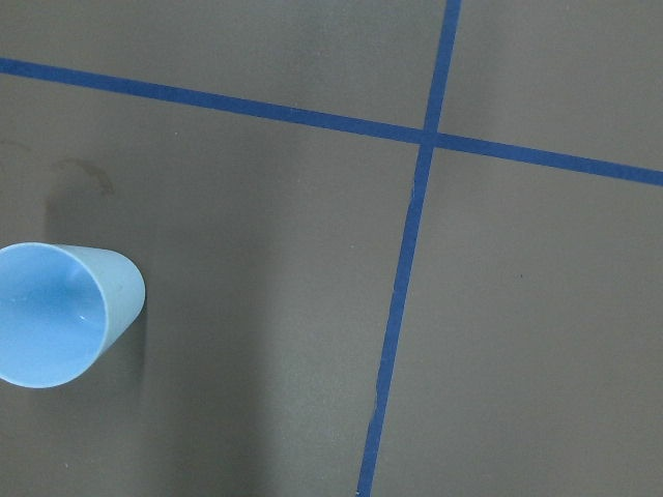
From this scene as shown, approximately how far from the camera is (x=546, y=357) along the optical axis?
343mm

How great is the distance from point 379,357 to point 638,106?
252mm

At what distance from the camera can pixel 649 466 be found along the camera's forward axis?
0.352 meters

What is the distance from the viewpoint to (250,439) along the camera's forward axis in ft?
1.122

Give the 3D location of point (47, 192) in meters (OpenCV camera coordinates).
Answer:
(-0.194, -0.037, 0.325)

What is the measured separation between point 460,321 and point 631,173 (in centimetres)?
15.8

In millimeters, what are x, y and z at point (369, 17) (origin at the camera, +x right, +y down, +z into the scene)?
(25, -154, 321)

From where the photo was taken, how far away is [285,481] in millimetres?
345

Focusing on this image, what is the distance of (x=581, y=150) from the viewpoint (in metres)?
0.332

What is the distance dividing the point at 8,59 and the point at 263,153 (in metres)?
0.180

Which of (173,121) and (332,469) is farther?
(332,469)

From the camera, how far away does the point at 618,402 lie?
1.140 feet

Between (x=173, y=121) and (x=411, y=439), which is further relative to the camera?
(x=411, y=439)

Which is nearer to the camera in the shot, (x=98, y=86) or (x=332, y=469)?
(x=98, y=86)

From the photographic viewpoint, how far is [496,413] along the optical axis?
346mm

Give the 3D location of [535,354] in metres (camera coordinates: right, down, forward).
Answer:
(0.146, 0.078, 0.343)

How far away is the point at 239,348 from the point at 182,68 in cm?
19.5

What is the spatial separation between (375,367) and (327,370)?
3.4 cm

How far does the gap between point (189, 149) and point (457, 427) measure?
10.74 inches

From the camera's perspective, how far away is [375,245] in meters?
0.334

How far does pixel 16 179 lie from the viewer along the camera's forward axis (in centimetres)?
32.3
